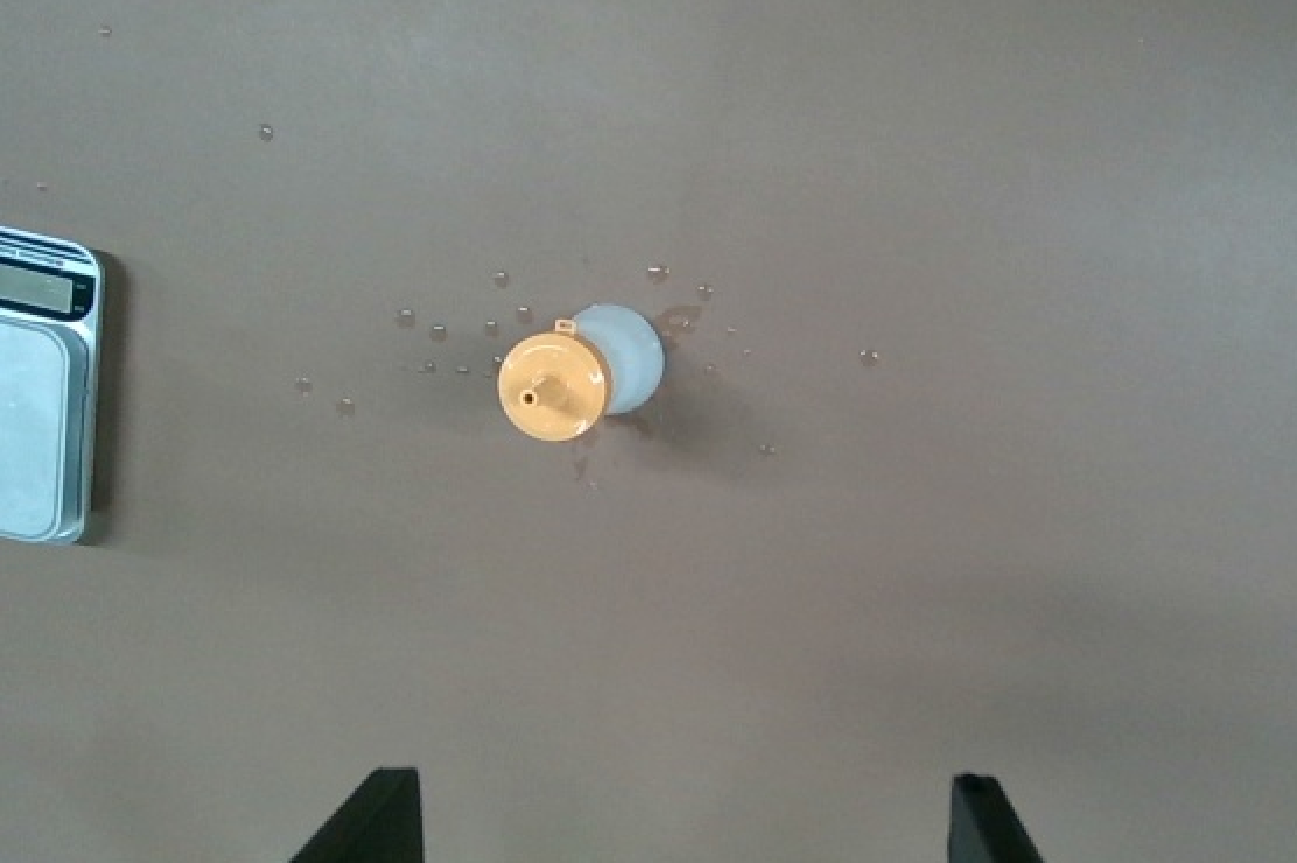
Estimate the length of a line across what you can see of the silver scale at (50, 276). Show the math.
True size ≈ 19.7 cm
Edges: (52, 239), (52, 542)
Size in the image = 542 - 239 = 303 px
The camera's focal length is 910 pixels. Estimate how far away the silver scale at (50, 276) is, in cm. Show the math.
Depth = focal length * true size / size in the image = 910 * 19.7 / 303 = 59.2 cm
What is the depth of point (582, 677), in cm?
64.1
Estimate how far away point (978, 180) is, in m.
0.565
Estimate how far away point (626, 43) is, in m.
0.553
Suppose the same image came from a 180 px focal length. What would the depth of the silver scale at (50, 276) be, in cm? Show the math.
Depth = focal length * true size / size in the image = 180 * 19.7 / 303 = 11.7 cm
